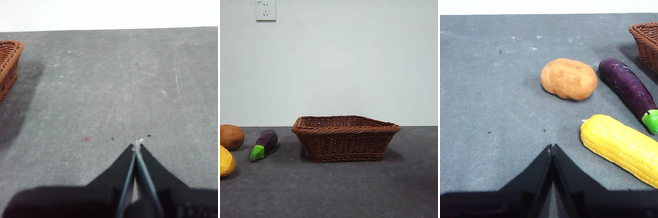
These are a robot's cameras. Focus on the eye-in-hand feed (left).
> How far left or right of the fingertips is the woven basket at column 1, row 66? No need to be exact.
22 cm to the left
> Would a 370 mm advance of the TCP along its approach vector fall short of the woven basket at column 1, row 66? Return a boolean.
false
